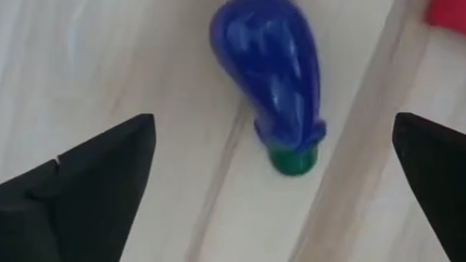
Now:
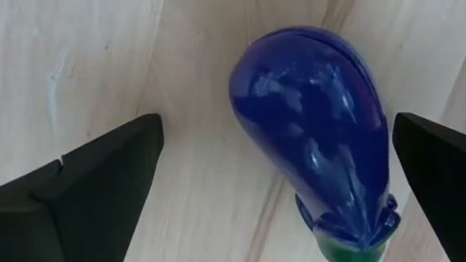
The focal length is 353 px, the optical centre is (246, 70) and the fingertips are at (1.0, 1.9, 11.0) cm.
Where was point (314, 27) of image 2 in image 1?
out of view
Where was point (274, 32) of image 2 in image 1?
out of view
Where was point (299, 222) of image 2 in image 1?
[256, 148]
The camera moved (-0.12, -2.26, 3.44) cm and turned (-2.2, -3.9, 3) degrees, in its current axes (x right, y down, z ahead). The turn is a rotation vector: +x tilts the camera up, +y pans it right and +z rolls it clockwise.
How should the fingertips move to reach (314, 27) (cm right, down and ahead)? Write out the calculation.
In image 1: out of view, so can't triangulate
Estimated depth ≈ 9.3 cm
Right of the camera = (x − centre x) × depth / focal length = (314 − 246) × 9.3 / 353 = 1.8 cm
Down from the camera = (y − centre y) × depth / focal length = (27 − 70) × 9.3 / 353 = -1.1 cm
Offset = (right, down, depth) − fingertips = (1.8, -1.1, 9.3) − (1.0, 1.9, 11.0) = (0.8, -3.0, -1.7) cm
Between the fingers? no
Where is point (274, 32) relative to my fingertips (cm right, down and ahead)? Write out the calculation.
In image 1: out of view, so can't triangulate
Estimated depth ≈ 9.3 cm
Right of the camera = (x − centre x) × depth / focal length = (274 − 246) × 9.3 / 353 = 0.7 cm
Down from the camera = (y − centre y) × depth / focal length = (32 − 70) × 9.3 / 353 = -1.0 cm
Offset = (right, down, depth) − fingertips = (0.7, -1.0, 9.3) − (1.0, 1.9, 11.0) = (-0.3, -2.9, -1.7) cm
Between the fingers? no
